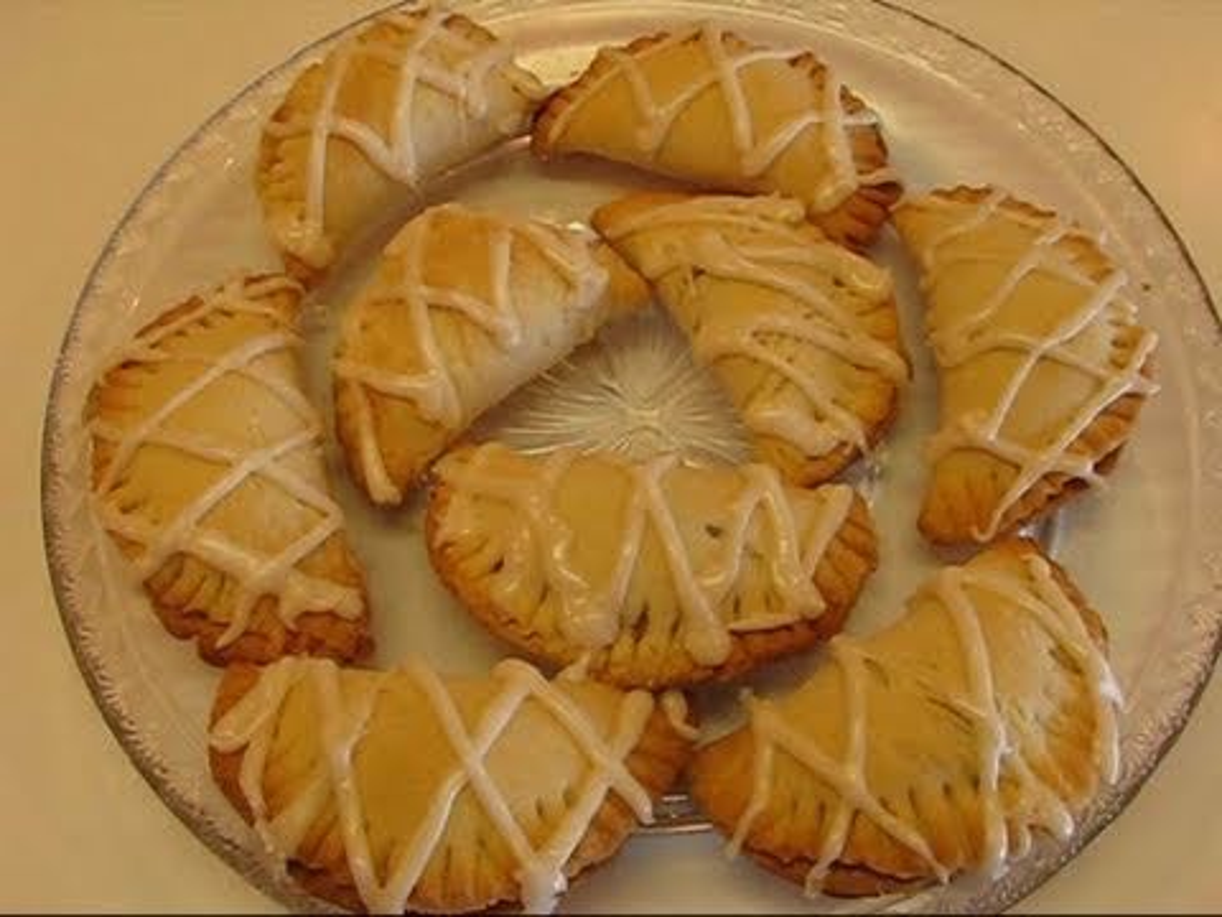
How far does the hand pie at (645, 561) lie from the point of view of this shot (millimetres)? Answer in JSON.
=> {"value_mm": 644}
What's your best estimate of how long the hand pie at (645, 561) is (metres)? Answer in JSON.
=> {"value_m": 0.112}
